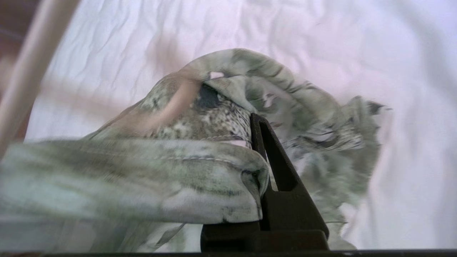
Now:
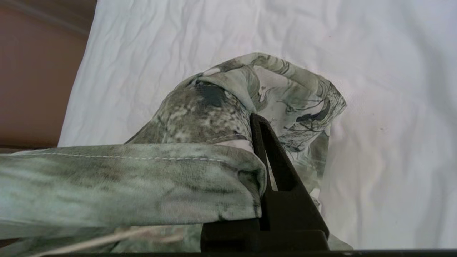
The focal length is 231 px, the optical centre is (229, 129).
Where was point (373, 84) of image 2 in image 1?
[369, 68]
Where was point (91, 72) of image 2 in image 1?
[56, 82]
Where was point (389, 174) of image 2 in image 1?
[397, 160]
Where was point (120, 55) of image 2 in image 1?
[89, 61]
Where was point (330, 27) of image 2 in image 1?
[317, 15]
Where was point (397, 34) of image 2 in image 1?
[387, 17]
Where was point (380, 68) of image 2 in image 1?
[374, 52]
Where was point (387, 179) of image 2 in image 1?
[395, 165]
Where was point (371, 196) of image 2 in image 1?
[380, 186]
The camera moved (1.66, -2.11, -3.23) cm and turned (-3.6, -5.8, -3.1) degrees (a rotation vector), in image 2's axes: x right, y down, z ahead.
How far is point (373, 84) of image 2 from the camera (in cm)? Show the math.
Same point in image 1: (369, 68)
Lens distortion: small
Corrected for the turn = (369, 68) rotated by (3.6, 5.8, 3.1) degrees = (410, 56)
Parallax in x = 410 - 373 = 37 px
Pixels from centre = 410 - 229 = 181 px
Depth = (focal length * move right - pixels from centre * move ahead) / parallax = (231 * 1.66 - 181 * (-3.23)) / 37 = (383.46 - (-584.63)) / 37 = 968.09 / 37 = 26.2 cm
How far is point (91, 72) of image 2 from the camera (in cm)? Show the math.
Same point in image 1: (56, 82)
Lens distortion: small
Corrected for the turn = (56, 82) rotated by (3.6, 5.8, 3.1) degrees = (91, 62)
Parallax in y = 62 - 72 = -10 px
Pixels from centre = 62 - 129 = -67 px
Depth = (focal length * move down - pixels from centre * move ahead) / parallax = (231 * (-2.11) - (-67) * (-3.23)) / (-10) = (-487.41 - 216.41) / (-10) = -703.82 / (-10) = 70.4 cm
